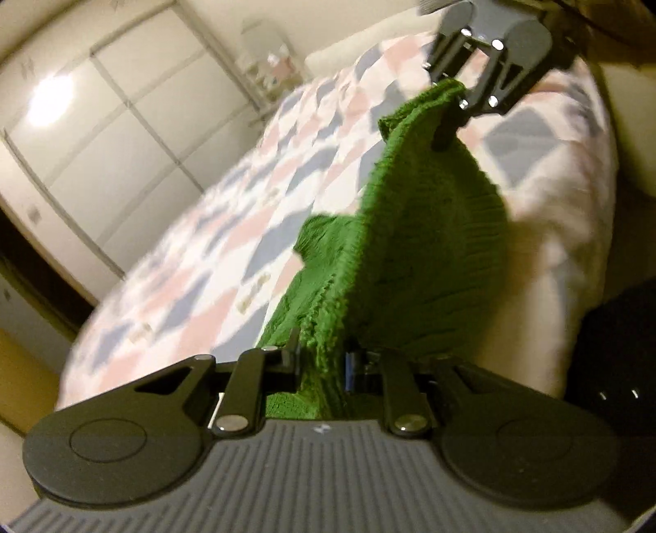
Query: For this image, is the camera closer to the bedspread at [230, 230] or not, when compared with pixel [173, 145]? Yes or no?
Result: yes
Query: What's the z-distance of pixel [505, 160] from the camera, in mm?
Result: 346mm
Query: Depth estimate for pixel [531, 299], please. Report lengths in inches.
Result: 8.2in
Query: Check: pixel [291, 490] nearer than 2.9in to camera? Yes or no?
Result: yes
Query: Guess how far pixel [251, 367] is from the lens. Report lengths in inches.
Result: 3.4in
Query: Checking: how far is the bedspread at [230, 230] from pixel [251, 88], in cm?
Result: 196.0cm
